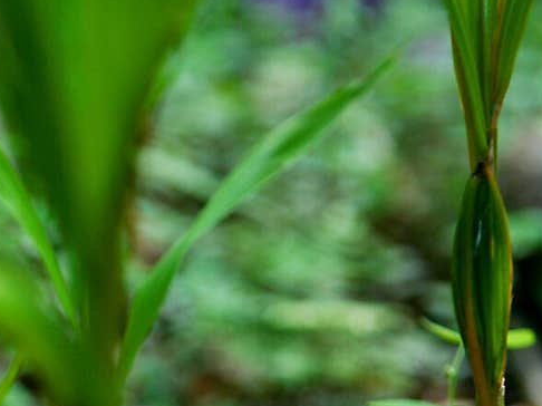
Can you measure the grass blade @ (229, 202) to pixel (106, 51)? Reply in plain English. I'd say 0.284 m.
Tell me: the grass blade @ (229, 202) or pixel (106, 51), which is nearer the camera? Reply in plain English. The closer one is pixel (106, 51).
Range to pixel (475, 284)? Reply in plain English. About 0.851 m from the camera.
